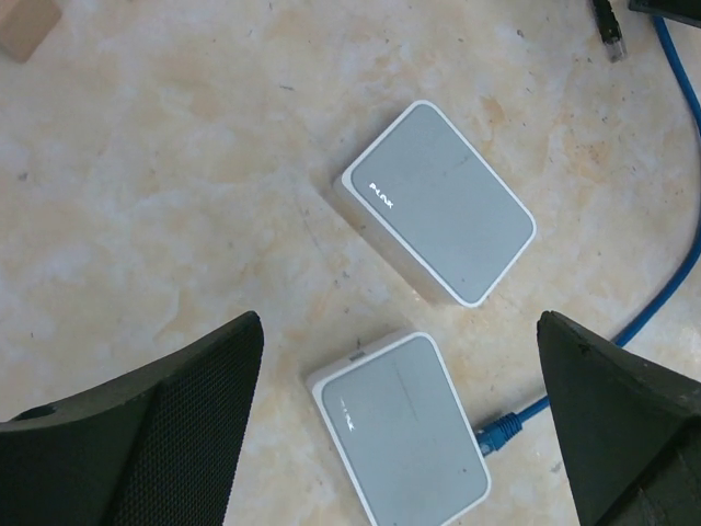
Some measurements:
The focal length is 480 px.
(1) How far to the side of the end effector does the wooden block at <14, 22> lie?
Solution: 0.160 m to the left
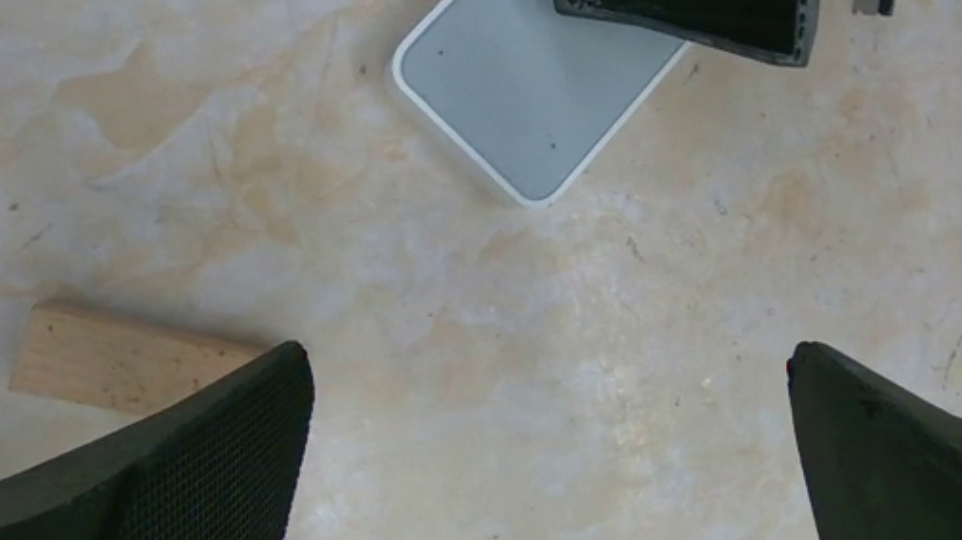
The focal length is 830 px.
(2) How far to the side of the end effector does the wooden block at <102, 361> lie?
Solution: 0.128 m to the left
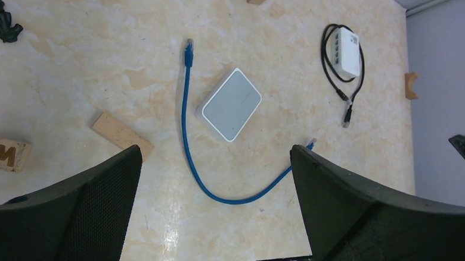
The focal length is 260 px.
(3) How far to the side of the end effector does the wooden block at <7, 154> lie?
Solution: 0.198 m to the left
